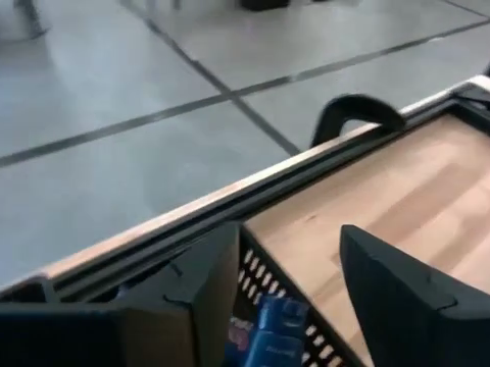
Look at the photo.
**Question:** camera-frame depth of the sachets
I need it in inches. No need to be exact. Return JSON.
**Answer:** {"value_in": 7}

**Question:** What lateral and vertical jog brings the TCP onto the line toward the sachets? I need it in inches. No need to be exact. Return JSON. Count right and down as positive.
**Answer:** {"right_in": 0, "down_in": 3}

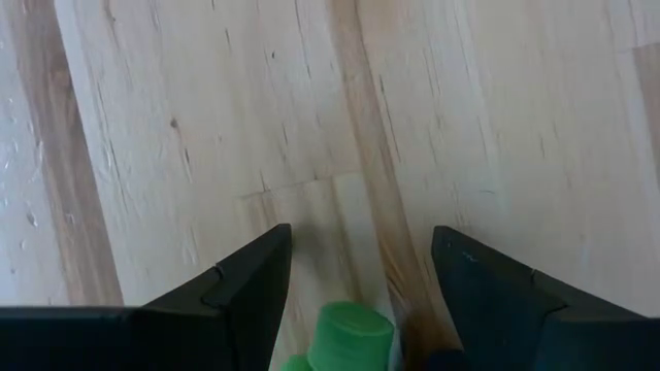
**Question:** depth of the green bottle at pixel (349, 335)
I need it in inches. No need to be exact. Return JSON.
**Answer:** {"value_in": 4}

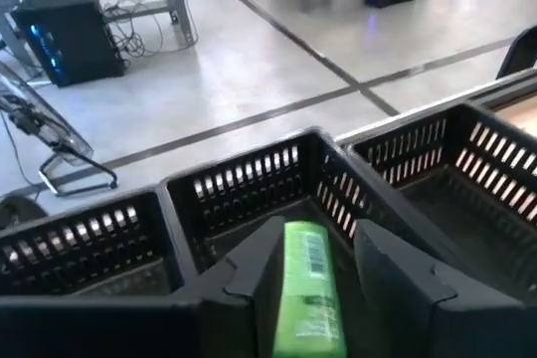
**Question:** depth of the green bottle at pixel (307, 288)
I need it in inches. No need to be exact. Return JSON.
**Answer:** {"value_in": 7}

